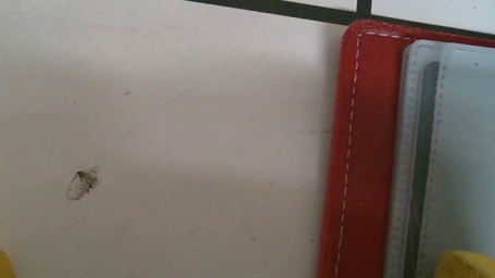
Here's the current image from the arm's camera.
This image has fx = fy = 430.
Operator: Need the left-right offset of the red card holder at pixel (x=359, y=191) wrt the fingertips. Answer in cm.
Robot: Maybe 3.2 centimeters right.
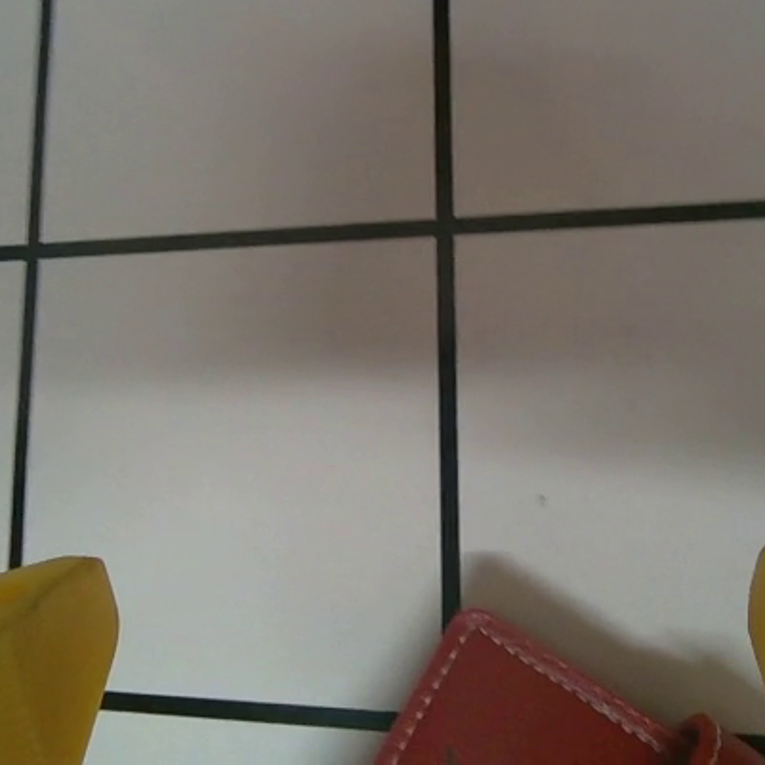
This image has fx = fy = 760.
Operator: Need the left-right offset of the red card holder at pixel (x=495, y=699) wrt the fingertips. Answer in cm.
Robot: Maybe 1.3 centimeters right.
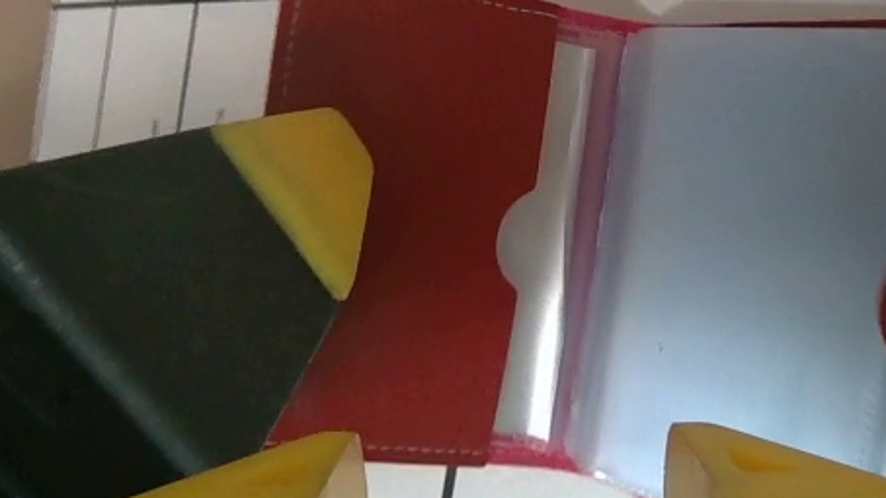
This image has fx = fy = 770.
Operator: Need the left-right offset of the card holder at pixel (x=481, y=96) wrt the fingertips. Answer in cm.
Robot: Maybe 0.5 centimeters left.
